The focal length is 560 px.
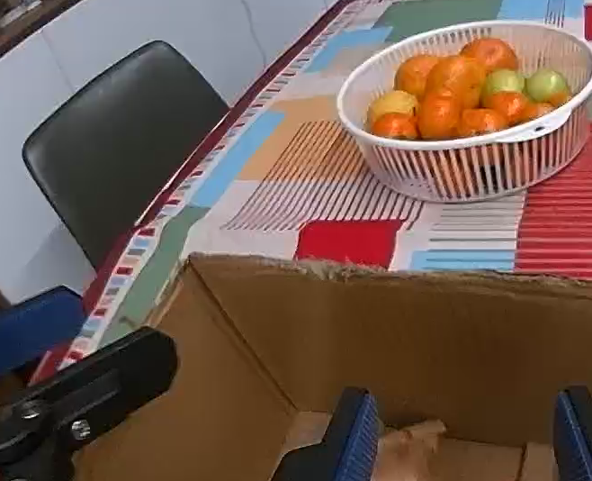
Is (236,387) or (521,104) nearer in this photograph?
(236,387)

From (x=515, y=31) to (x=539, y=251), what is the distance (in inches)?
12.12

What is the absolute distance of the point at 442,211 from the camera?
472 millimetres

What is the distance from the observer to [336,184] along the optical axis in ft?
1.854

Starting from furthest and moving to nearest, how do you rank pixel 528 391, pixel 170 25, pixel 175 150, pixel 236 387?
pixel 170 25 → pixel 175 150 → pixel 236 387 → pixel 528 391

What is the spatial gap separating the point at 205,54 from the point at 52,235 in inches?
25.98

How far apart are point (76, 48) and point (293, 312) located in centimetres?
108.4

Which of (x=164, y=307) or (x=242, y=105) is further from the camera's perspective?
(x=242, y=105)

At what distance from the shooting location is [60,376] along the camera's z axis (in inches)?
4.88

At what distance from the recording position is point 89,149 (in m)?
0.876

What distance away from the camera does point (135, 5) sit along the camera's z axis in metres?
1.241

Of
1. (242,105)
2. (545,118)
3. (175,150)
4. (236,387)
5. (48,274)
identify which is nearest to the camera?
(236,387)

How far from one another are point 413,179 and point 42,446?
1.344 feet

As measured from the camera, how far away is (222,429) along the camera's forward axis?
30.2 cm

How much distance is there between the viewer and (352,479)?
0.320 ft

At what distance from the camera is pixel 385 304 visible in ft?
0.760

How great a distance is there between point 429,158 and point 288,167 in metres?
0.221

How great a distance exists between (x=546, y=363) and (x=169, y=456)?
0.190m

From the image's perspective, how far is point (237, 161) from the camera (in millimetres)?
673

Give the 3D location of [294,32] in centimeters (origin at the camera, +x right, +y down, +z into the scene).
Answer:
(-3.5, -70.5, 182.6)

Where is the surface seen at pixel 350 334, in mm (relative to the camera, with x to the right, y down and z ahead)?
(25, 44, 260)

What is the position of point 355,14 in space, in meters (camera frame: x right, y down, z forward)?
(0.093, -0.422, 0.983)

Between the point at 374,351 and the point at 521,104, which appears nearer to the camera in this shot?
the point at 374,351
